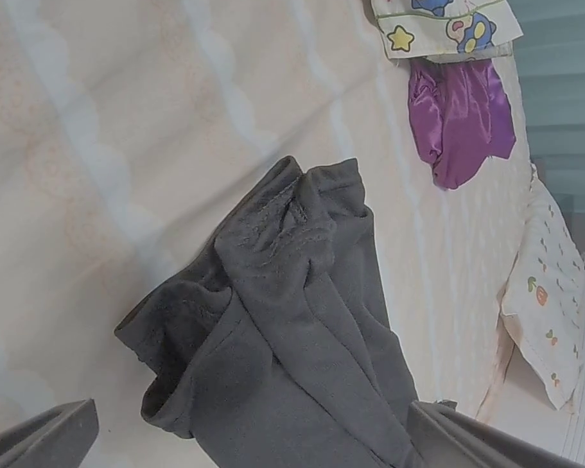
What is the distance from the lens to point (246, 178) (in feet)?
0.564

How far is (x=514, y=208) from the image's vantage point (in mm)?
774

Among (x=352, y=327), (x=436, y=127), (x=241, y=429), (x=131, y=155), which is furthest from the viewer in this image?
(x=436, y=127)

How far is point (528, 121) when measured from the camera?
130.4 cm

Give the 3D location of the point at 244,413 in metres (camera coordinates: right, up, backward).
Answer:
(-0.023, -0.094, -0.160)

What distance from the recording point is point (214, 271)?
0.143m

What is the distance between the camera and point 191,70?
0.473ft

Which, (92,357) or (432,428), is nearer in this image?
(432,428)

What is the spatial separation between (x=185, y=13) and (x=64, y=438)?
6.95 inches

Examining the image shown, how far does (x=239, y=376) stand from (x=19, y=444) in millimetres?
107

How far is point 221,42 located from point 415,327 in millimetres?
327

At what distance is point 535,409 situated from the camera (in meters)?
0.741

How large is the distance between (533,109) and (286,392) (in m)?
1.635

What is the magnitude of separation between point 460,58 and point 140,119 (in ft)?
0.995

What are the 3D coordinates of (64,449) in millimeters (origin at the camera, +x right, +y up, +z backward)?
(-56, -54, -62)

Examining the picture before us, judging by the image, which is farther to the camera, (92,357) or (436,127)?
(436,127)

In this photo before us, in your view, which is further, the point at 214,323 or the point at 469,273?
the point at 469,273

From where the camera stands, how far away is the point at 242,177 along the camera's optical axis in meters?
0.169

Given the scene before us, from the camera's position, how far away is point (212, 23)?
0.150 metres

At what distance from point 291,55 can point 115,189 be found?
13.4cm

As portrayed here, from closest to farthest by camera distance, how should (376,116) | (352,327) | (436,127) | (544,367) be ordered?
(352,327), (376,116), (436,127), (544,367)

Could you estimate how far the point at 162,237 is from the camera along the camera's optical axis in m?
0.139

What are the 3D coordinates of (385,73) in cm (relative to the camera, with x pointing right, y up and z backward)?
(8.2, 13.8, -27.2)
